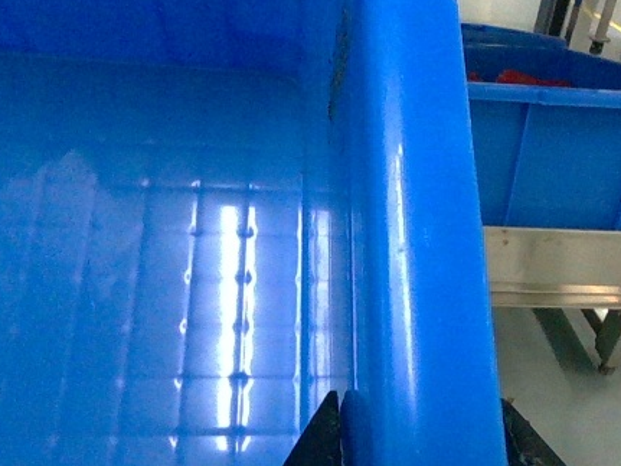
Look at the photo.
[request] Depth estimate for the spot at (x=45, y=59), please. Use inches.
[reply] The spot at (x=45, y=59) sits about 11.1 inches away.
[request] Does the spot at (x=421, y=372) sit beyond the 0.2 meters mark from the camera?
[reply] No
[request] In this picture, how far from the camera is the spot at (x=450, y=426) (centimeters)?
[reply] Somewhere near 6.7 centimeters.
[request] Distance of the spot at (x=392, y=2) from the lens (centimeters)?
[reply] Estimated at 9.8 centimeters.
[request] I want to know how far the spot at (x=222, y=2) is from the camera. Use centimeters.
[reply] The spot at (x=222, y=2) sits about 25.4 centimeters away.
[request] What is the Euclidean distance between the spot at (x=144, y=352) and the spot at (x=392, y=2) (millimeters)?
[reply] I'd say 169 millimeters.
